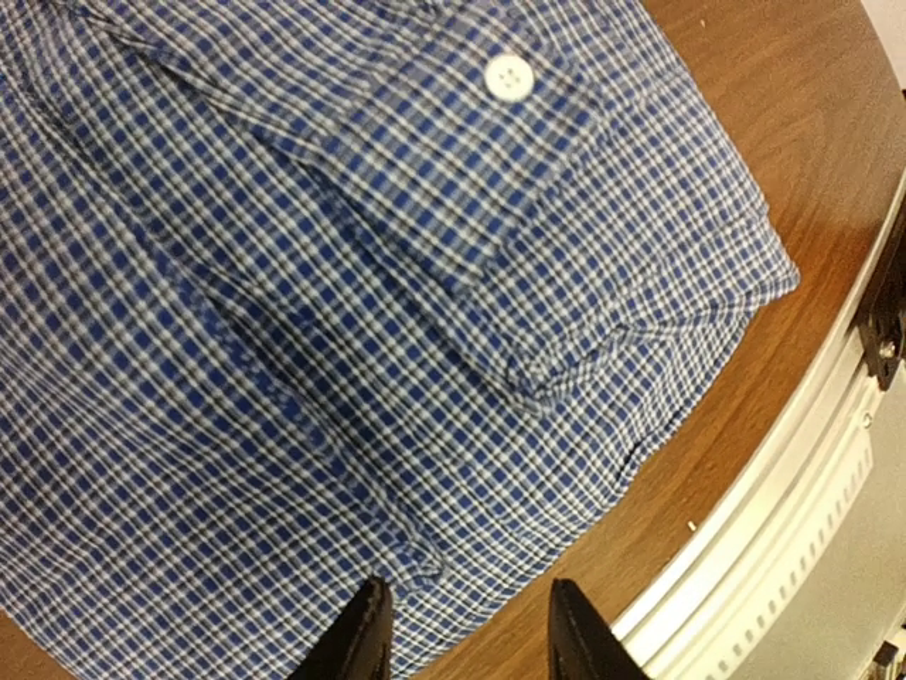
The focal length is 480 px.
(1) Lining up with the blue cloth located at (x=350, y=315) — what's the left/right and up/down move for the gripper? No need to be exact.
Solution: left: 31mm, up: 46mm
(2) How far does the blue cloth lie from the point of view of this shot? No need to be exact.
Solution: about 122mm
